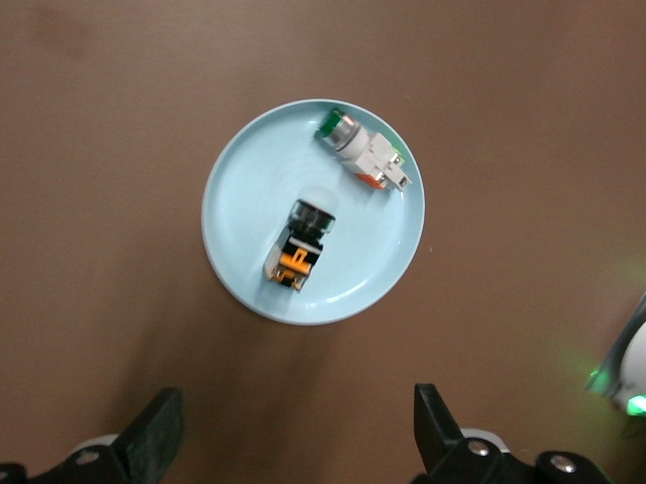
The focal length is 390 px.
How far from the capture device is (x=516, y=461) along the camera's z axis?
0.348 ft

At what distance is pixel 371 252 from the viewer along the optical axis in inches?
13.92

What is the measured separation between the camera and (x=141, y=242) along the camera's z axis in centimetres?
30.1

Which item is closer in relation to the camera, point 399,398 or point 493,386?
point 399,398

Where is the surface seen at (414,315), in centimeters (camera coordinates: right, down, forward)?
(8.8, 6.9, 39.1)

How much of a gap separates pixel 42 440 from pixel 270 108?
0.329 meters

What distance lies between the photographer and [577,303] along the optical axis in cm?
45.0

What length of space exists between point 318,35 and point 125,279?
0.789 feet

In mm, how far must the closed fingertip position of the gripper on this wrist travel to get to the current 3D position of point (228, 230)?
180

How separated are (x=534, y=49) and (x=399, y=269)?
0.232 meters

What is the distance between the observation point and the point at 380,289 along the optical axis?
1.167 ft

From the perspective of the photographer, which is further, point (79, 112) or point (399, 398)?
point (399, 398)

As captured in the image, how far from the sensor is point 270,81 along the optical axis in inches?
11.62

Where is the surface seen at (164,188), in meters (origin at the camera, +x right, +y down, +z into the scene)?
(-0.123, -0.044, 0.295)

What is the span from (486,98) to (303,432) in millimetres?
363

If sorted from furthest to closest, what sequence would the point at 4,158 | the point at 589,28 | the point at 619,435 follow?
the point at 619,435, the point at 589,28, the point at 4,158

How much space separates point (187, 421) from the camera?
35.3cm

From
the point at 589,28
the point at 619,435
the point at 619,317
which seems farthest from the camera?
the point at 619,435

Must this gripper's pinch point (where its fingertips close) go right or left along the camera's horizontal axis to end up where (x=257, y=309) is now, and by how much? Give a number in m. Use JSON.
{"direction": "left", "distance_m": 0.047}

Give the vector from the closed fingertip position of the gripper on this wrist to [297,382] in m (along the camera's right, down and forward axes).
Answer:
(-0.017, 0.068, 0.210)

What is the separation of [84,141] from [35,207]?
5.8 centimetres

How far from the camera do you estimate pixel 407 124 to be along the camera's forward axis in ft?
1.099

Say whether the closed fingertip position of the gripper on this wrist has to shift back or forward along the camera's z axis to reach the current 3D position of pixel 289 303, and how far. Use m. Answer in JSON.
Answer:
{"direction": "forward", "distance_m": 0.177}

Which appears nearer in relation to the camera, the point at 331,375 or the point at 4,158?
the point at 4,158

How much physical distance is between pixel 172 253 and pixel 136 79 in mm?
129

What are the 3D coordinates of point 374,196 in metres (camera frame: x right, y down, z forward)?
(0.042, -0.044, 0.339)

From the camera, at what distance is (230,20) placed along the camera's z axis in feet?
0.908
